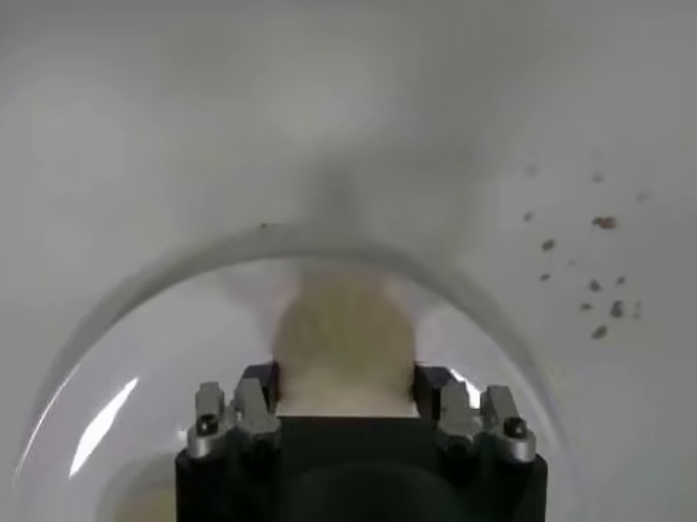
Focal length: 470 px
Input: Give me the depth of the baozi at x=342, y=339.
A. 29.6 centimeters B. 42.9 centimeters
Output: A.
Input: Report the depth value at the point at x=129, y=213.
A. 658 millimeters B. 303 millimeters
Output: B.
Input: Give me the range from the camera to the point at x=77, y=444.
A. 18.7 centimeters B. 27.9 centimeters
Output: B.
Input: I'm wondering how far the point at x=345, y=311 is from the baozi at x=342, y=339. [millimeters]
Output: 18 millimeters
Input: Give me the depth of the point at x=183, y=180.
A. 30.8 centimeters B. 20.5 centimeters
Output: A.
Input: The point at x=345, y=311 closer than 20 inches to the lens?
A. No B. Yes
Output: B.
